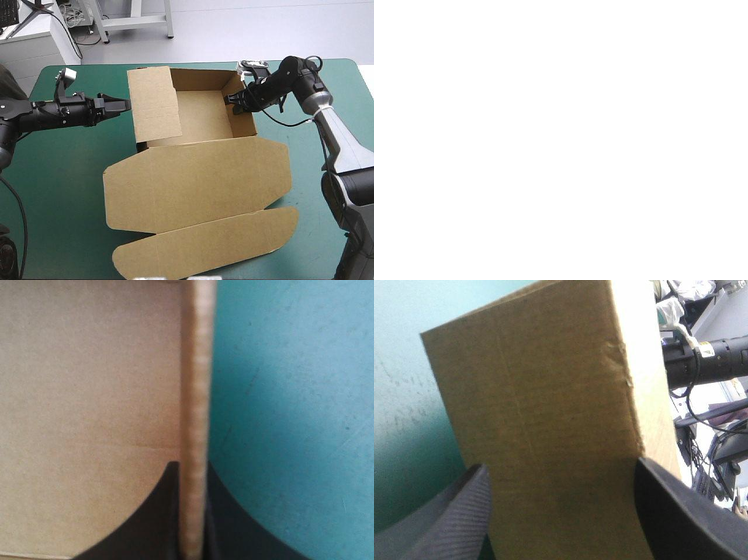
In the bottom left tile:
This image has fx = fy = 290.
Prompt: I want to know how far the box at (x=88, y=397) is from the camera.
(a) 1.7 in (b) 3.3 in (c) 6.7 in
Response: c

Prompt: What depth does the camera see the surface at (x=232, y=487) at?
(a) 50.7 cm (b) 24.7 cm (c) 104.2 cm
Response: b

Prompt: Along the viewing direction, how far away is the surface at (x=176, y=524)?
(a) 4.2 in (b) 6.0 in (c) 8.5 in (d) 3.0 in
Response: d

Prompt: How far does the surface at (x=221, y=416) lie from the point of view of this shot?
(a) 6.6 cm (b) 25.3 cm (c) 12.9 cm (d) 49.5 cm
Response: b

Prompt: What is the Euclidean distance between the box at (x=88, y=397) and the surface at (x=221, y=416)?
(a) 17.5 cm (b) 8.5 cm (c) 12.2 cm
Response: c

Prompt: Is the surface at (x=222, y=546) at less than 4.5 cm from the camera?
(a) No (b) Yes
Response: a

